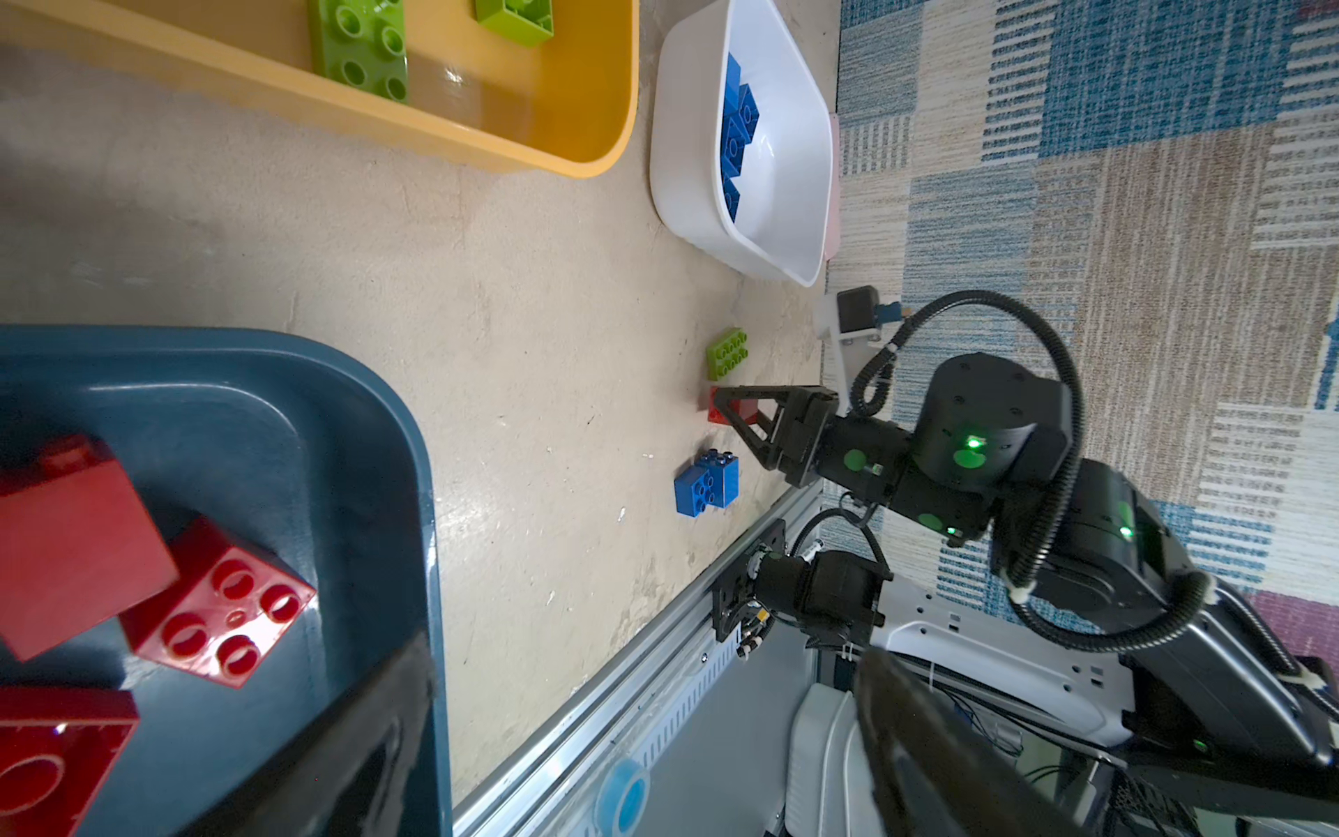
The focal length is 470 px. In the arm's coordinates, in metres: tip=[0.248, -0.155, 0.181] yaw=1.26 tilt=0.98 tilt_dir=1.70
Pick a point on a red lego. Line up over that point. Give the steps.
Red lego: at (720, 411)
Spot straight below the gripper: (363, 529)
Gap right in the picture ≈ 0.324 m
Gap up in the picture ≈ 0.009 m
Picture right, in the arm's axes = (cos(yaw), sin(yaw)) = (cos(1.26), sin(1.26)) = (0.306, 0.952)
Picture up, in the arm's axes = (-sin(yaw), cos(yaw)) = (-0.952, 0.306)
Move = gap right × picture right + gap up × picture up = 0.324 × (0.306, 0.952) + 0.009 × (-0.952, 0.306) = (0.091, 0.311) m
Target = tip + move = (0.248, -0.155) + (0.091, 0.311) = (0.339, 0.156) m
Distance to move = √(0.091² + 0.311²) = 0.324 m
Lined up before the move (within 0.02 m)? 0.324 ≥ 0.02, so no
